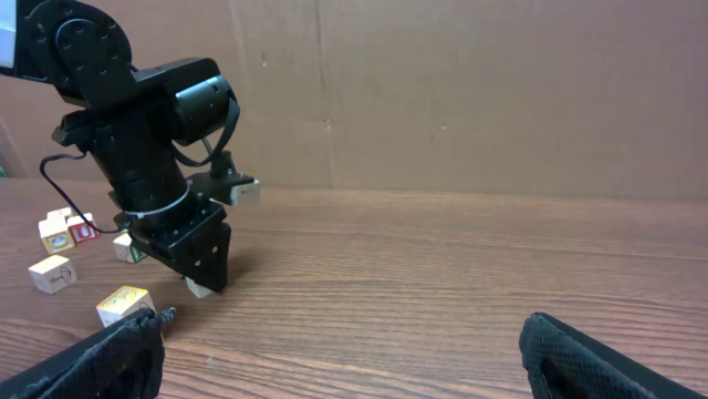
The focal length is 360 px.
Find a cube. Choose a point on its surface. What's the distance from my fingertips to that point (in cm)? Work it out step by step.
Where the fingertips would meet: pixel (350, 330), depth ≈ 9.5 cm
Cube: pixel (52, 273), depth ≈ 41.3 cm
Ahead = object depth - fingertip depth = 41.3 - 9.5 = 31.8 cm
Right of the fingertips ≈ -34.7 cm
Down from the fingertips ≈ 5.2 cm
Total distance = √(ahead² + right² + down²) = √(31.8² + (-34.7)² + 5.2²) = 47.4 cm
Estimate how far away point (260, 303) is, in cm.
38.6
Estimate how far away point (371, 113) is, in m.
0.587
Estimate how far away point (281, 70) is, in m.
0.589
